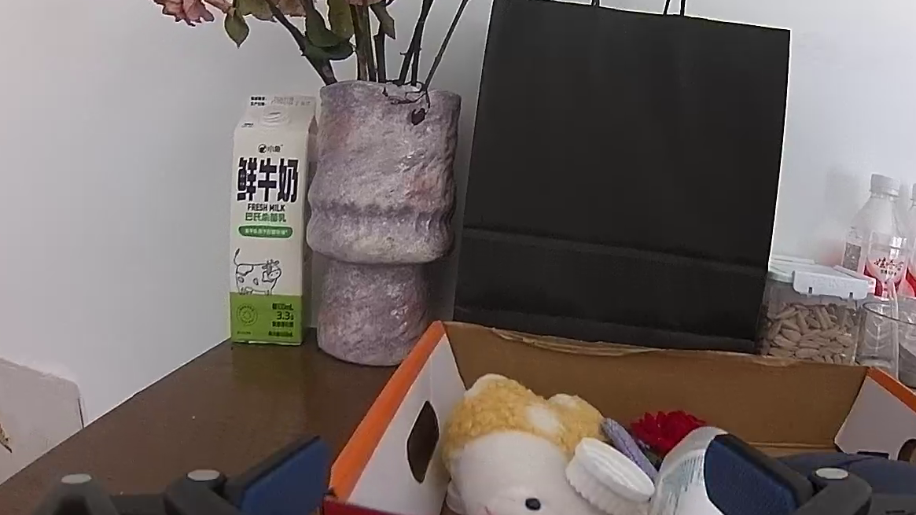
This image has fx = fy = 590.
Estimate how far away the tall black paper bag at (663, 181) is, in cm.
47.7
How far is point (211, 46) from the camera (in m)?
0.559
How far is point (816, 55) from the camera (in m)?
0.521
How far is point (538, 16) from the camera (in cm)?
44.4
